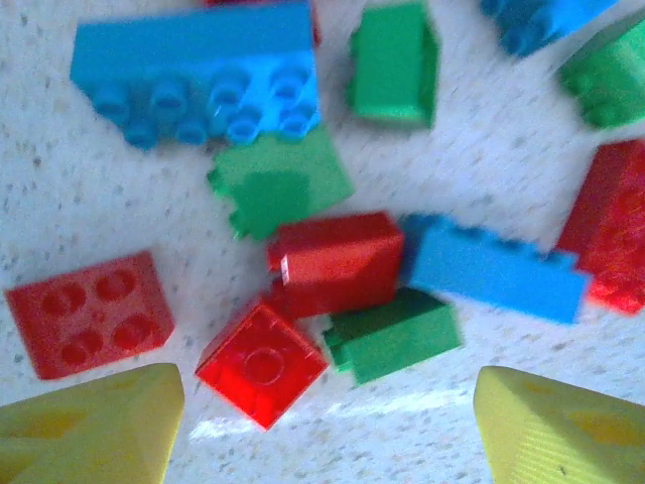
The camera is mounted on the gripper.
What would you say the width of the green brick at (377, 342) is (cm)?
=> 2.1cm
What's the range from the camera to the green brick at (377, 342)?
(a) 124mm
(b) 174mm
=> (a) 124mm
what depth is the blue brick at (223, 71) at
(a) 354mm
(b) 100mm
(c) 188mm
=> (b) 100mm
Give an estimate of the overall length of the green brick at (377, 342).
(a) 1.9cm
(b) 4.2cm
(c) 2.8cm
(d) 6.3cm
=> (b) 4.2cm
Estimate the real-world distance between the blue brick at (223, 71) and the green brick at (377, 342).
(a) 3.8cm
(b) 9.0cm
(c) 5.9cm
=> (b) 9.0cm
